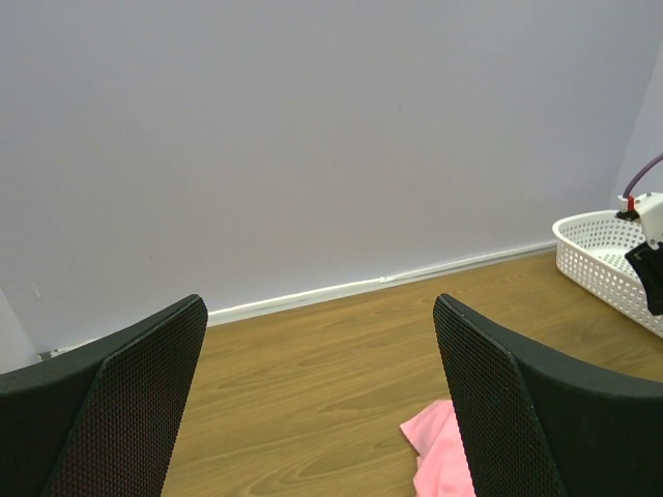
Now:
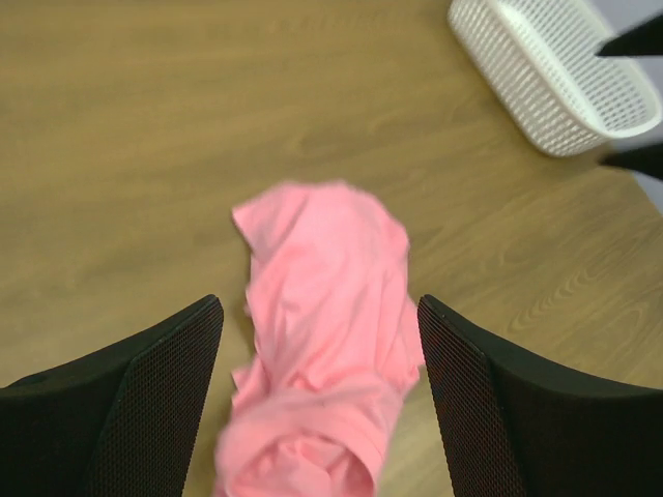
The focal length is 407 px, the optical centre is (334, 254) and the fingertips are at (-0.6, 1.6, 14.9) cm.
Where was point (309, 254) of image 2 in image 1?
[456, 444]
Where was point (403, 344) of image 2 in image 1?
out of view
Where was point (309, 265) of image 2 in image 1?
[457, 455]
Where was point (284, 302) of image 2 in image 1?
[443, 487]
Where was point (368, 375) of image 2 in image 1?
out of view
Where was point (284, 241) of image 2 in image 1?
[437, 437]
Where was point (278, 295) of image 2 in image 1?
[438, 482]
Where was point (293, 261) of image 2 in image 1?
[446, 452]
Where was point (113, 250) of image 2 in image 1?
[322, 455]
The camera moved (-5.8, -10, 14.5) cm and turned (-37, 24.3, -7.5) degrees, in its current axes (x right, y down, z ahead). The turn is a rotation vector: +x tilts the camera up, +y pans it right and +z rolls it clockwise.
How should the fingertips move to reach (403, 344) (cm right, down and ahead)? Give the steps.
Match in image 1: out of view, so can't triangulate
Estimated depth ≈ 36.6 cm
Right of the camera = (x − centre x) × depth / focal length = (403 − 334) × 36.6 / 407 = 6.2 cm
Down from the camera = (y − centre y) × depth / focal length = (344 − 254) × 36.6 / 407 = 8.1 cm
From the fingertips = (right, down, depth) − fingertips = (6.2, 8.1, 36.6) − (-0.6, 1.6, 14.9) = (6.8, 6.5, 21.7) cm
Would the fingertips close on that exact spot? no
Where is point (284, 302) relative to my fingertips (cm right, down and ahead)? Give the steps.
Match in image 1: (443, 487)
Lens distortion: small
Without the rotation = (443, 487) rotated by (37, -24.3, 7.5) degrees = (248, 198)
Shift in y = 198 − 302 = -104 px
Pixels from centre = 198 − 254 = -56 px
Depth = (focal length × move down − pixels from centre × move ahead) / shift = (407 × (-10) − (-56) × 14.5) / (-104) = (-4070 − (-812)) / (-104) = -3258 / (-104) = 31.3 cm
Right of the camera = (x − centre x) × depth / focal length = (284 − 334) × 31.3 / 407 = -3.8 cm
Down from the camera = (y − centre y) × depth / focal length = (302 − 254) × 31.3 / 407 = 3.7 cm
From the fingertips = (right, down, depth) − fingertips = (-3.8, 3.7, 31.3) − (-0.6, 1.6, 14.9) = (-3.2, 2.1, 16.4) cm
Would the fingertips close on that exact spot? no
